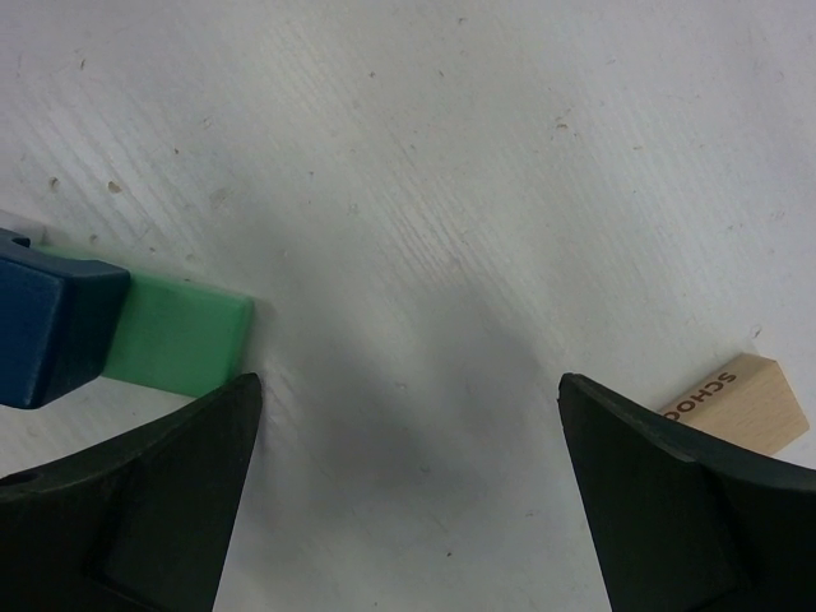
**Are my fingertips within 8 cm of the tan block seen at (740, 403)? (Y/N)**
N

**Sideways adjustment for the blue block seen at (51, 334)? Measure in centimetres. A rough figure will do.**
8 to the left

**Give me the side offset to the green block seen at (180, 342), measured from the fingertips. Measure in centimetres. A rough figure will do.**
6 to the left

